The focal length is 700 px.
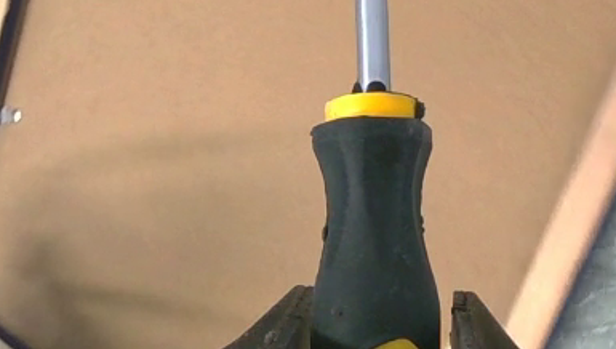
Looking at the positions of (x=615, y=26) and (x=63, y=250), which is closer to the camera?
(x=615, y=26)

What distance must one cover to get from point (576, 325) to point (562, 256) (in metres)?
0.027

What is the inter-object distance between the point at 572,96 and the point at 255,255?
155 millimetres

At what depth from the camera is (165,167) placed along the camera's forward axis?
1.139ft

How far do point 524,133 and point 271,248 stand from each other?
124 millimetres

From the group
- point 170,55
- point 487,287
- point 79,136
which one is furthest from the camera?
point 79,136

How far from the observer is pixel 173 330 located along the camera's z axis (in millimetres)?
345

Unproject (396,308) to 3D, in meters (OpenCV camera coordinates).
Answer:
(0.015, 0.023, 0.116)

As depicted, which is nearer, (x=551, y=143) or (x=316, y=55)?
(x=551, y=143)

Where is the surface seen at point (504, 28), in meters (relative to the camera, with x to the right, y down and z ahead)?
(0.074, -0.055, 0.256)

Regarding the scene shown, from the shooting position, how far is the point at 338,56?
295mm

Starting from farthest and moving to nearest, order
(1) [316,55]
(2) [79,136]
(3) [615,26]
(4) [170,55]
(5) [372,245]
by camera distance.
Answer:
(2) [79,136] > (4) [170,55] > (1) [316,55] > (3) [615,26] > (5) [372,245]

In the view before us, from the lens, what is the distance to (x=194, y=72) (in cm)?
33.7

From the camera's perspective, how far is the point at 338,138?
123mm

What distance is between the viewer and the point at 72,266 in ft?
1.260

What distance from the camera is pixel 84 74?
37.9 centimetres

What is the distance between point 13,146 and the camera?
16.27 inches

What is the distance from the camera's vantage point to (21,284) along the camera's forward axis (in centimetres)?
40.9

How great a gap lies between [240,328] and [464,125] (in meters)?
0.140

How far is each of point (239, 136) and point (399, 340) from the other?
0.716 feet

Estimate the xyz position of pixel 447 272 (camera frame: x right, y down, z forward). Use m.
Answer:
(0.055, 0.039, 0.268)

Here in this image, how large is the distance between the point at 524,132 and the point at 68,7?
254 mm

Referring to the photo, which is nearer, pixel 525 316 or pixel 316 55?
pixel 525 316
